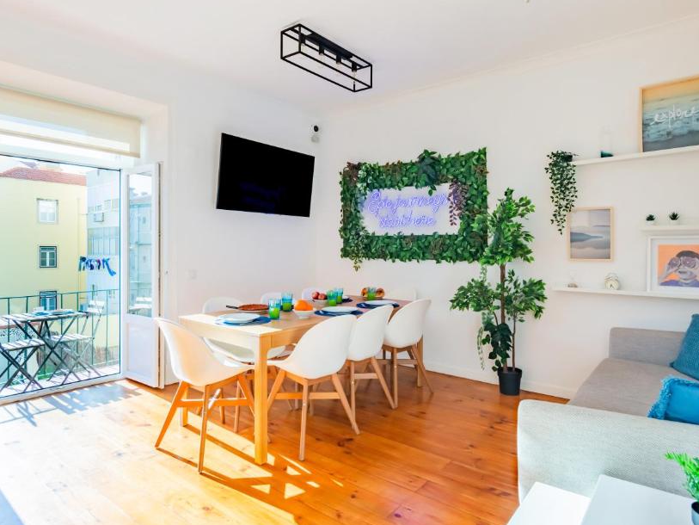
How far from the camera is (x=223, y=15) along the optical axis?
3.32 meters

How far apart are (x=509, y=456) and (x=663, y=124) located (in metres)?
2.79

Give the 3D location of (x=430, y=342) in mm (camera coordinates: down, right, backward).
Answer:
(866, 889, -4808)

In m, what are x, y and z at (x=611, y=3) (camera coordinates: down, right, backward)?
(-1.83, 1.86, -3.04)

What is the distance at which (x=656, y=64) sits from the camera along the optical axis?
3.40m

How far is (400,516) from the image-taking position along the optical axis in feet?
7.31

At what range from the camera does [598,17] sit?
324cm

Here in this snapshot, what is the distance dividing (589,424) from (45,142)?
455cm

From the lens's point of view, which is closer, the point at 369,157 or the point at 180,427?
the point at 180,427

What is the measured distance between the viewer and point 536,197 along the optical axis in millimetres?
4040

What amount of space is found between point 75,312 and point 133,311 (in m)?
1.03

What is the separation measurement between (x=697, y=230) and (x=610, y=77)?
4.73 feet

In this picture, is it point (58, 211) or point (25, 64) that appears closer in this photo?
point (25, 64)

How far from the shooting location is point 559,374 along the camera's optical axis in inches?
155

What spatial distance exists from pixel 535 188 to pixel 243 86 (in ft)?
10.4

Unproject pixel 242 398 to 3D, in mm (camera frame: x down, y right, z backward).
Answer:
(1042, -814, -3469)

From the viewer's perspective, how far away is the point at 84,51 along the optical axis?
3.76m

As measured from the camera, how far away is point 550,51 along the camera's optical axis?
3.82 metres

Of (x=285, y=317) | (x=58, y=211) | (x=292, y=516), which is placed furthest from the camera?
(x=58, y=211)

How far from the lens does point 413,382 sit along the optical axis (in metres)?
4.44

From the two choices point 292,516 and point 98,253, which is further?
point 98,253

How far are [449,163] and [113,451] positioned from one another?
3.79 meters

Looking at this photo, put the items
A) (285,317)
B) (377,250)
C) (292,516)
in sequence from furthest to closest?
1. (377,250)
2. (285,317)
3. (292,516)
